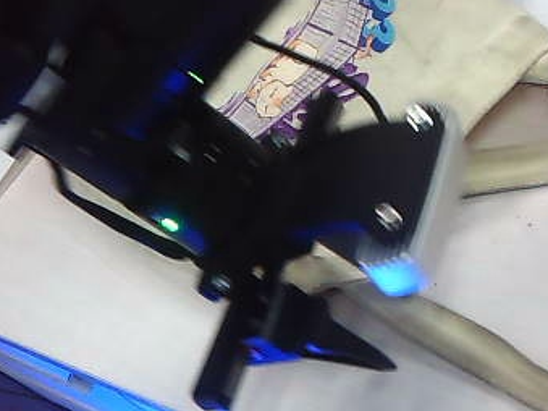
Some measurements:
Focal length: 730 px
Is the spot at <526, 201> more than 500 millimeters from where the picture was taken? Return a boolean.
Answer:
false
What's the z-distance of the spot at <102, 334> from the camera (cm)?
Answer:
48.2
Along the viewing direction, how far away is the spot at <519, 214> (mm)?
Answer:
393
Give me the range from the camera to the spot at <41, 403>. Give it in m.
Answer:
1.233
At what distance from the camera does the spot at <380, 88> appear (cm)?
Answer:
46.2
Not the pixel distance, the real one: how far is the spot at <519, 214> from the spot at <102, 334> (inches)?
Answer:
10.7
